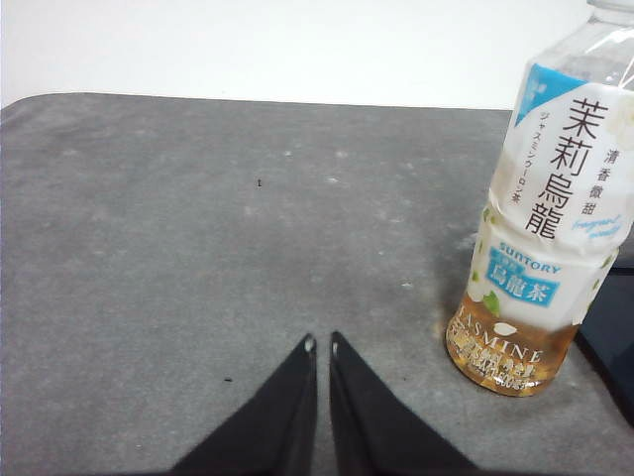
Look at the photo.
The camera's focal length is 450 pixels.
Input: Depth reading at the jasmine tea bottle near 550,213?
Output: 7.8 inches.
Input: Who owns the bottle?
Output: Can't tell from the photo.
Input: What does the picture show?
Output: A bottle of Suntory jasmine oolong tea stands at the right of a dark grey surface, with dark gripper tips blurred at the bottom edge.
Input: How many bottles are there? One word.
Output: One
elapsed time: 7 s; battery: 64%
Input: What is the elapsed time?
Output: 7 seconds
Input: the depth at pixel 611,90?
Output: 6.6 inches.
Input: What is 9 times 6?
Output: Nine times six is 54.
